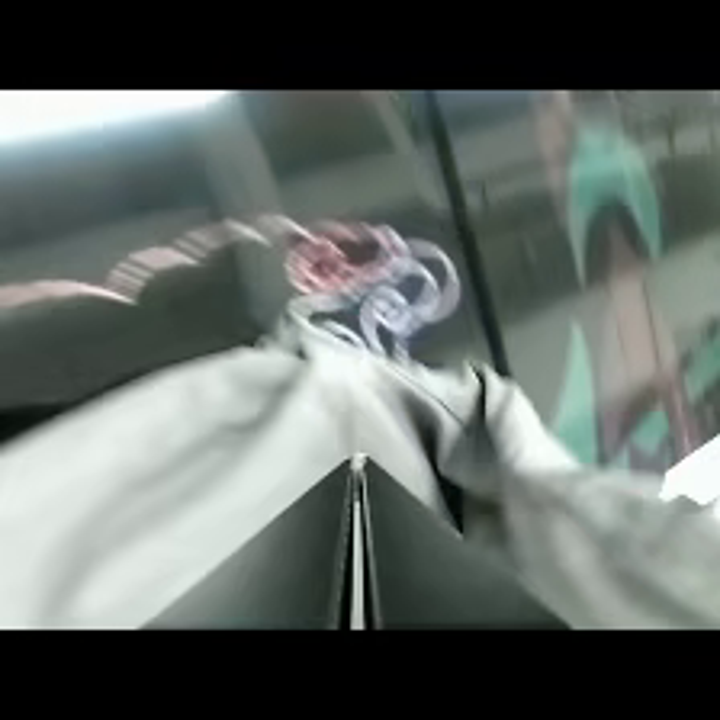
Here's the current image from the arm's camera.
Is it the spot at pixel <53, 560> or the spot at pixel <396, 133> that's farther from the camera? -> spot at pixel <396, 133>
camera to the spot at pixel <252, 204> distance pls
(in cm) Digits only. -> 35.7
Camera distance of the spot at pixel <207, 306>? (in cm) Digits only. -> 34.8
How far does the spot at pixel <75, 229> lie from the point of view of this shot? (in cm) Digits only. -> 31.9
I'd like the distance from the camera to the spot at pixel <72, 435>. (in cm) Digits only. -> 31.9
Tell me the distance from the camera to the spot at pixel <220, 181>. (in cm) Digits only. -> 34.8
